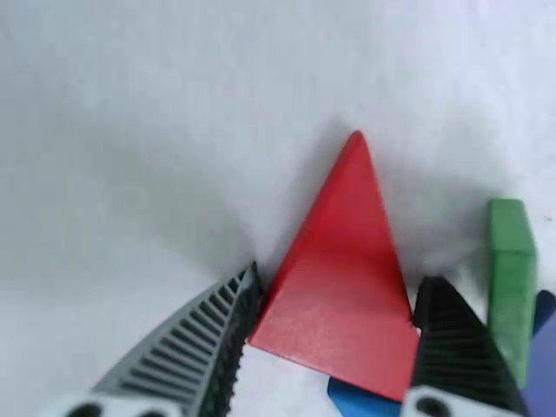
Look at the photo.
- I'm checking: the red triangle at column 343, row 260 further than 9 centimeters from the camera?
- Yes
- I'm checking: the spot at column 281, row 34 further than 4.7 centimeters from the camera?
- Yes
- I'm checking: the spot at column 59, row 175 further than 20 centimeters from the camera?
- No
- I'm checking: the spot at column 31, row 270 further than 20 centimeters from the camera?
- No
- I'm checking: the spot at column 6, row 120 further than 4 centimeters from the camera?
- Yes
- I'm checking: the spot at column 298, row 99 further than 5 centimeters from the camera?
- Yes
